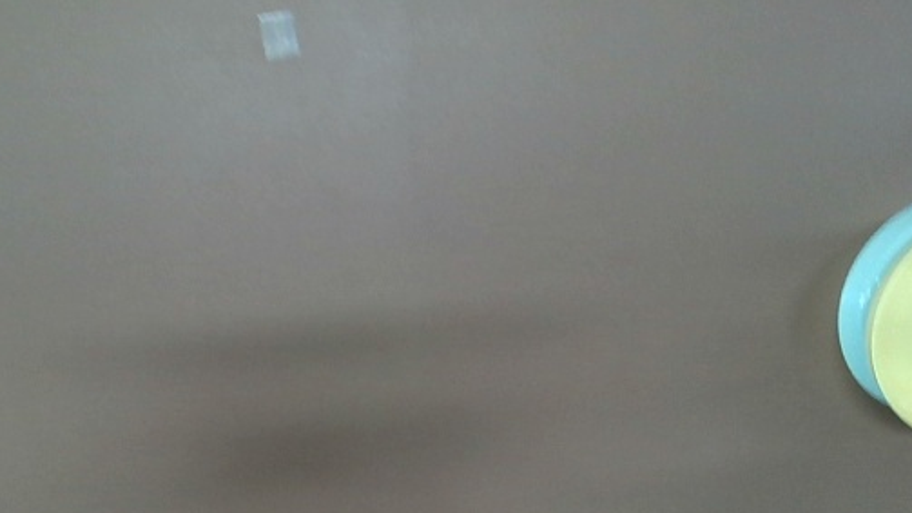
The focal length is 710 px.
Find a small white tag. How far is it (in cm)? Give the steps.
Location: (278, 26)
Opposite edges: (275, 11), (283, 59)
Span in the image = √((283 - 275)² + (59 - 11)²) = 49 px
Actual span ≈ 3.4 cm
Depth = focal length · actual span / span in the image = 710 · 3.4 / 49 = 49.3 cm
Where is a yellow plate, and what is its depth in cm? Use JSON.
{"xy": [902, 305], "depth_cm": 52.5}
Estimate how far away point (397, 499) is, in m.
0.591
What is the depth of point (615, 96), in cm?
51.9
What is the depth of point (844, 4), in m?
0.507
